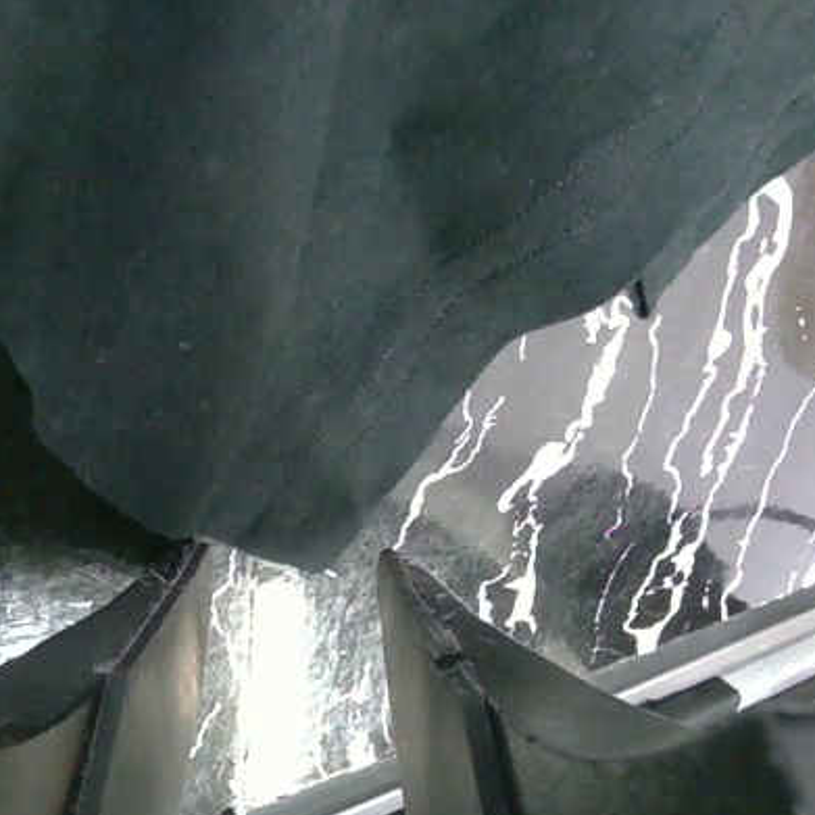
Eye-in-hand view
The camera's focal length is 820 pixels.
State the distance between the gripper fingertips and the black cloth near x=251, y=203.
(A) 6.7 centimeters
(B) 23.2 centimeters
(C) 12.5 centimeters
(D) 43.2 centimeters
A
